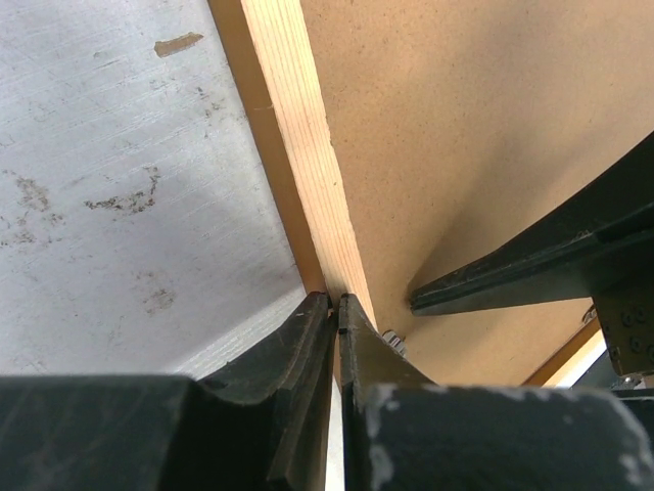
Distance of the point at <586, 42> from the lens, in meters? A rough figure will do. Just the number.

0.19

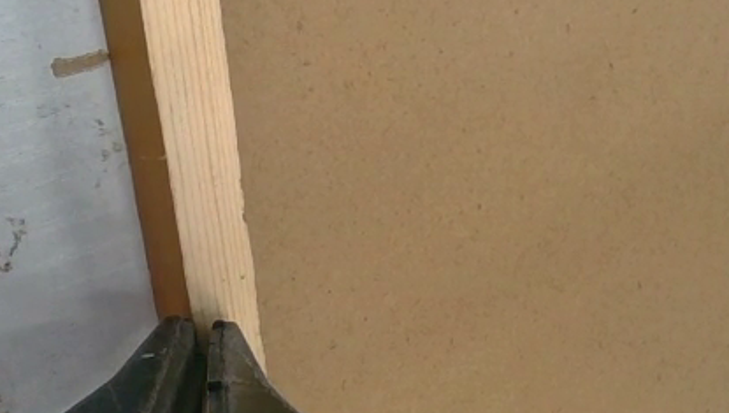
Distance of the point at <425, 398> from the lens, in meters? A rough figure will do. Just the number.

0.20

